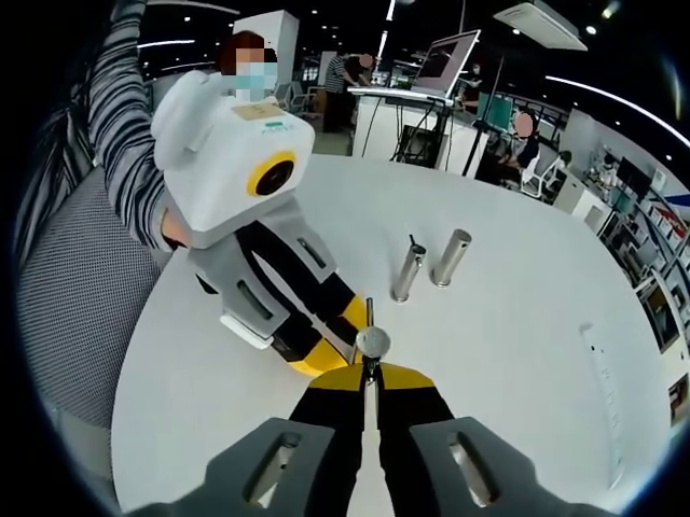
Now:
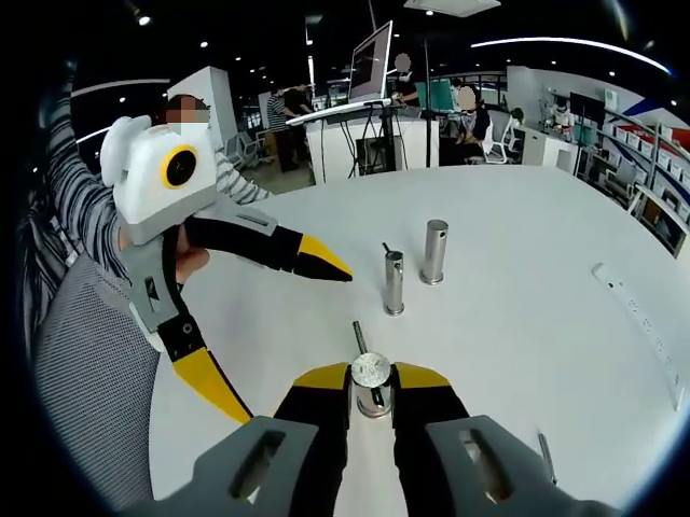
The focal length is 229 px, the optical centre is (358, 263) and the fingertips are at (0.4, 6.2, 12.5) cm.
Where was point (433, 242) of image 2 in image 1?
[453, 249]
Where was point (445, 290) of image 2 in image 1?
[449, 295]
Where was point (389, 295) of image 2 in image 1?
[400, 283]
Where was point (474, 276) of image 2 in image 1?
[478, 292]
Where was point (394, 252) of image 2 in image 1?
[418, 246]
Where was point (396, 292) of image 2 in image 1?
[406, 282]
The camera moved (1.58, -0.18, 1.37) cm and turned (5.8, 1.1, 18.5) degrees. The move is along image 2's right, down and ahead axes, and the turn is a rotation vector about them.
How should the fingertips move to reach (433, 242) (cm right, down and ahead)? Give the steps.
In image 1: (453, 249)
Lens distortion: too large to triangulate
Estimated depth ≈ 19.8 cm
Right of the camera ≈ 6.7 cm
Down from the camera ≈ -1.9 cm
Offset = (right, down, depth) - fingertips = (6.7, -1.9, 19.8) - (0.4, 6.2, 12.5) = (6.3, -8.1, 7.3) cm
Between the fingers? no
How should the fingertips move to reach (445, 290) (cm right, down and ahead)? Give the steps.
In image 1: (449, 295)
Lens distortion: small
Corrected for the turn = (449, 295) rotated by (-5.8, -1.1, -18.5) degrees = (454, 288)
Disparity in x = 454 - 445 = 9 px, too small to triangulate
Estimated depth ≈ 21.8 cm
Right of the camera ≈ 8.8 cm
Down from the camera ≈ 2.7 cm
Offset = (right, down, depth) - fingertips = (8.8, 2.7, 21.8) - (0.4, 6.2, 12.5) = (8.4, -3.5, 9.3) cm
Between the fingers? no
